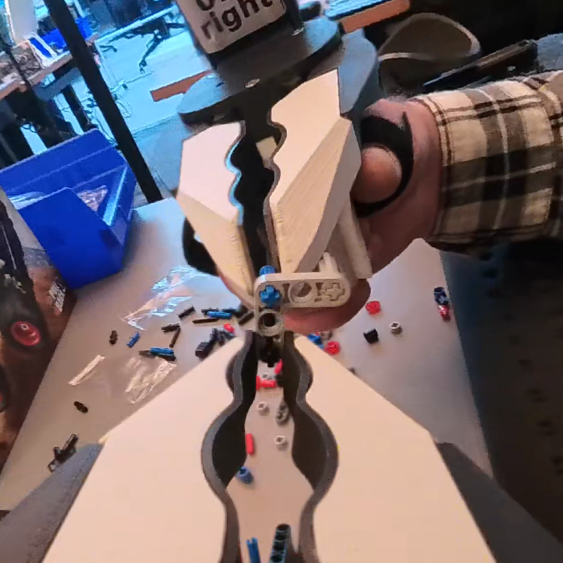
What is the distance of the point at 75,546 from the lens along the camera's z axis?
0.068 meters

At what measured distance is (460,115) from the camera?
0.960ft

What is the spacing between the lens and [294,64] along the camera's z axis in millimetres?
220

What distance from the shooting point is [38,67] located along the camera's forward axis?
320.1 centimetres

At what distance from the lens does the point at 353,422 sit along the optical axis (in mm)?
96

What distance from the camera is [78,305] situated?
1.874ft

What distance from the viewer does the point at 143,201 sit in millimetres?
2655

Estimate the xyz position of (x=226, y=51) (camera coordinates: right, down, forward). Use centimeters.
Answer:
(-2.5, -9.7, 26.5)

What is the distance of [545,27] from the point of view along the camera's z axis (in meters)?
1.845

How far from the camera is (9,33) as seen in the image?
10.851ft

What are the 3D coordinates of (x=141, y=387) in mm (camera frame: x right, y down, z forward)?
(-110, 86, 404)
